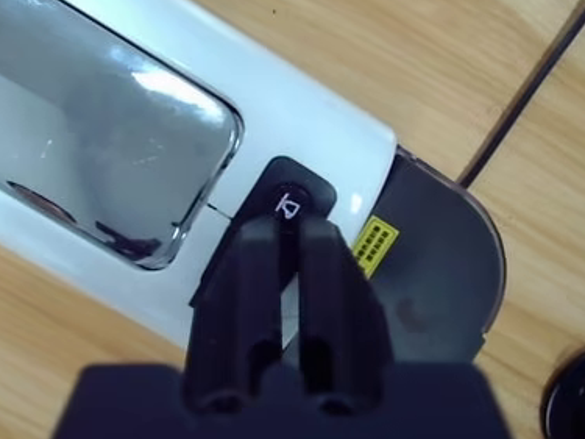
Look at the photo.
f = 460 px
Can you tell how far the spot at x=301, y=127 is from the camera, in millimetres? 122 mm.
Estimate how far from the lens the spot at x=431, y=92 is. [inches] 13.6 in.
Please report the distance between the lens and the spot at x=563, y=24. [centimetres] 34.5 cm.
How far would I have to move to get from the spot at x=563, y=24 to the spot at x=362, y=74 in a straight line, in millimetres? 147 mm.
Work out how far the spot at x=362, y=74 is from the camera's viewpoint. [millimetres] 343 mm.
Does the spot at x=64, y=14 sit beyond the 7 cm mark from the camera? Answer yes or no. Yes.
